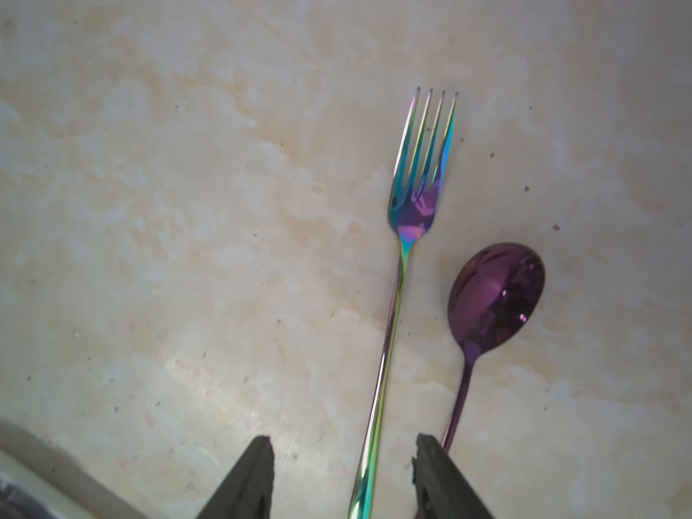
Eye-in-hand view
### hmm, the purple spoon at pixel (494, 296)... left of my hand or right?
right

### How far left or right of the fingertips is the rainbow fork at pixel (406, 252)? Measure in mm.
28 mm to the right

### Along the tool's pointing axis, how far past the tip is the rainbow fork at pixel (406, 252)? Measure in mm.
72 mm

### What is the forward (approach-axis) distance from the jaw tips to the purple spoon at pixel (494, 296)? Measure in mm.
49 mm

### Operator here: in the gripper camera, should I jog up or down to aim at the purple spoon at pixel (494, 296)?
up

